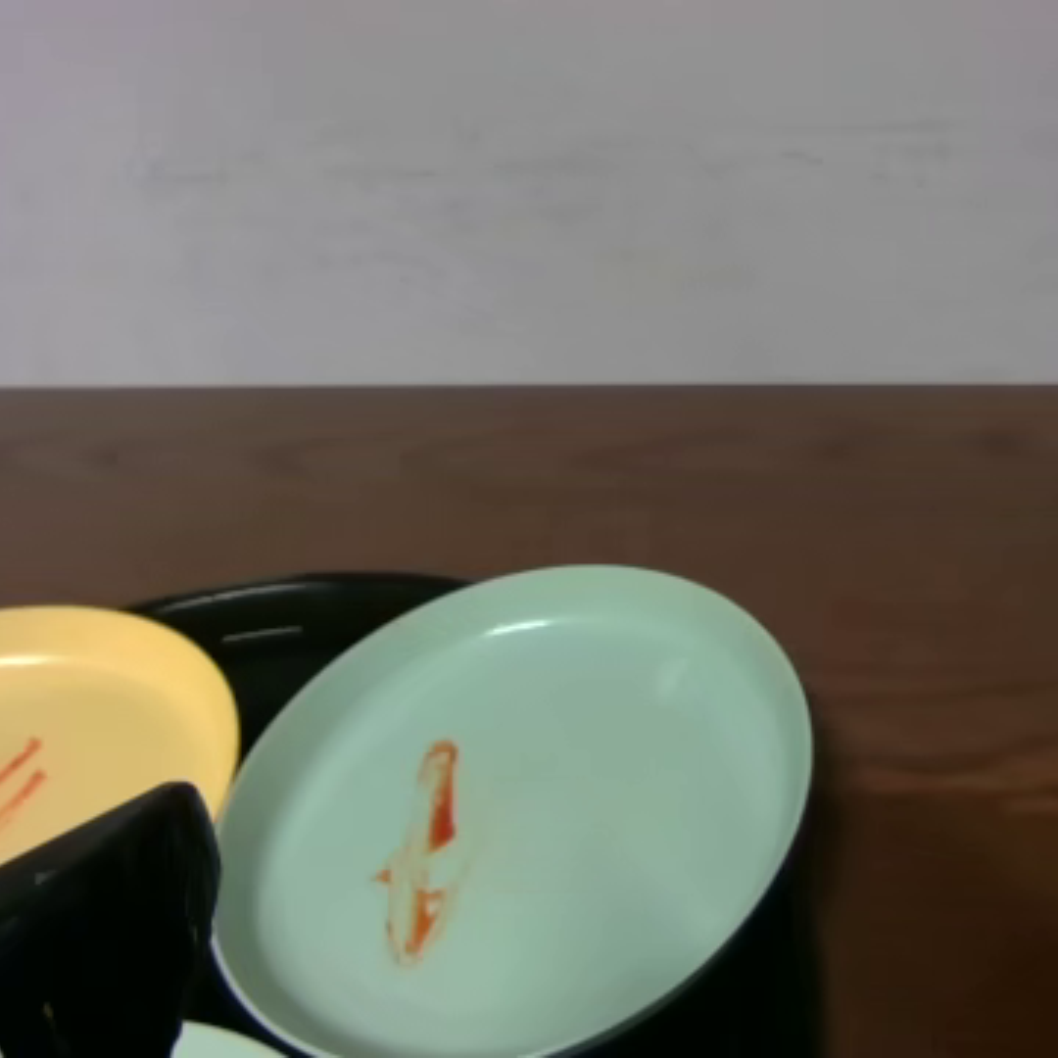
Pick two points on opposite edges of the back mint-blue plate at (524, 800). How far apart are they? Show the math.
Physical size: about 17.6 cm
Edges: (227, 811), (803, 811)
Size in the image = 803 - 227 = 576 px
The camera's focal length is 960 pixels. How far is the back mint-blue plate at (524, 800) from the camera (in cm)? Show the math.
Distance from the camera = focal length * physical size / size in the image = 960 * 17.6 / 576 = 29.3 cm
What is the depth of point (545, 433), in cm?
56.5
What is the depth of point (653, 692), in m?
0.328
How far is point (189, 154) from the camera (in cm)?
57.6
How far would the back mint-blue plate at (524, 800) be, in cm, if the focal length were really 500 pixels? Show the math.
Distance from the camera = focal length * physical size / size in the image = 500 * 17.6 / 576 = 15.3 cm
